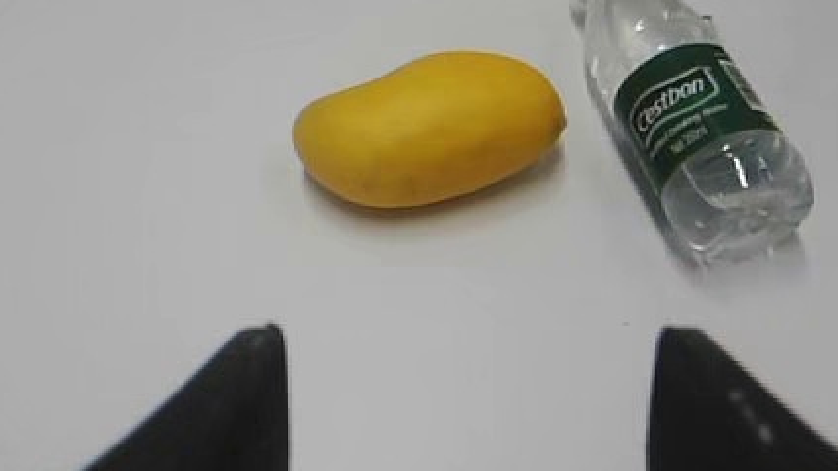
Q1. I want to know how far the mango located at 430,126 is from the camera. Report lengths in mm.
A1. 402 mm

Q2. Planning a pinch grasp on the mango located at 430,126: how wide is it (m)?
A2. 0.06 m

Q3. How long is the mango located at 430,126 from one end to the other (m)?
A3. 0.11 m

